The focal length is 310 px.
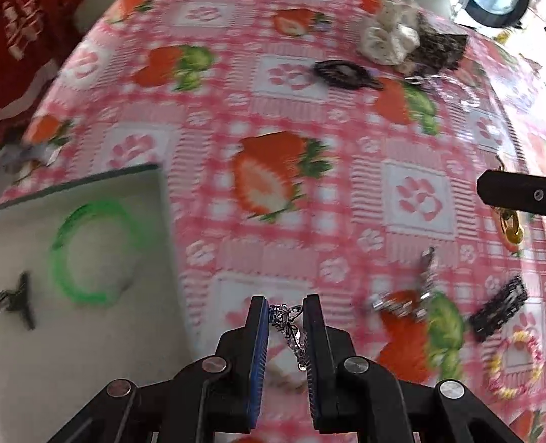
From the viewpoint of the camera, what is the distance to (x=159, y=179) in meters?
0.210

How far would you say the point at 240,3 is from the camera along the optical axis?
360 millimetres

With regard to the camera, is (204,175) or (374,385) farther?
(204,175)

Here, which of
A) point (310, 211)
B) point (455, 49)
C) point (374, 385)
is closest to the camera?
point (374, 385)

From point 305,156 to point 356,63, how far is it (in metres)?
0.158

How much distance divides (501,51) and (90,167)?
27.23 inches

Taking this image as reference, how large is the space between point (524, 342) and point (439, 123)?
0.247m

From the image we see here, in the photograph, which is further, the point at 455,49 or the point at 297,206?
the point at 455,49

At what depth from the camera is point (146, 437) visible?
63 millimetres

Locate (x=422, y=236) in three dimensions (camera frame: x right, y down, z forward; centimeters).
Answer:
(12.6, 1.2, 24.0)

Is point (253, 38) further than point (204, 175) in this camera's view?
Yes

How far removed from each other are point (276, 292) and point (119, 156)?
0.177 metres

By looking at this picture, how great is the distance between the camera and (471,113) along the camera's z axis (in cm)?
31.5

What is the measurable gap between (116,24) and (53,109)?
15.6cm

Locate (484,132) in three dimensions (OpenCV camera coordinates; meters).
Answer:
(0.255, -0.110, 0.303)

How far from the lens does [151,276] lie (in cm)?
20.2

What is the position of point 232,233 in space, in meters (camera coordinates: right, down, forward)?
(-0.030, 0.009, 0.227)

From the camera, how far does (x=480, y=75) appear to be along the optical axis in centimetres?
35.6

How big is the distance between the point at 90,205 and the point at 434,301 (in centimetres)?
28.1

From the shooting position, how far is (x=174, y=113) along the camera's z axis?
266 mm

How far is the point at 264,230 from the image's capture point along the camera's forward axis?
0.230m

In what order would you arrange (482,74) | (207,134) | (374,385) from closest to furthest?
(374,385), (207,134), (482,74)

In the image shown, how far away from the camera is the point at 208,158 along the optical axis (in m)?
0.250
